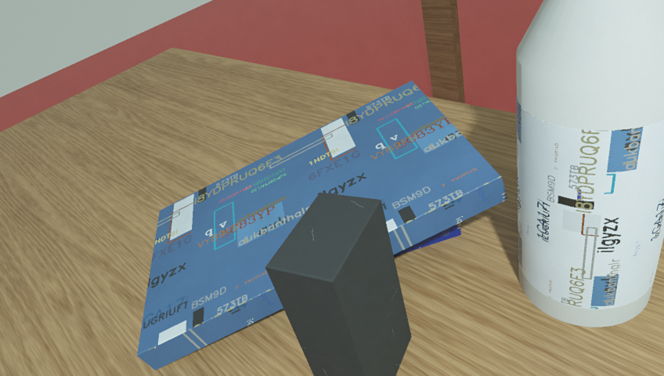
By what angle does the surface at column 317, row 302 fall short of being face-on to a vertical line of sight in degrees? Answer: 90
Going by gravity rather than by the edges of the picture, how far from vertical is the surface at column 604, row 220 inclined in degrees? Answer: 0
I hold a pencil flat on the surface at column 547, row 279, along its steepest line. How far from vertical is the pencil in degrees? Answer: 0
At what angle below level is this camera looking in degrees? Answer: 35
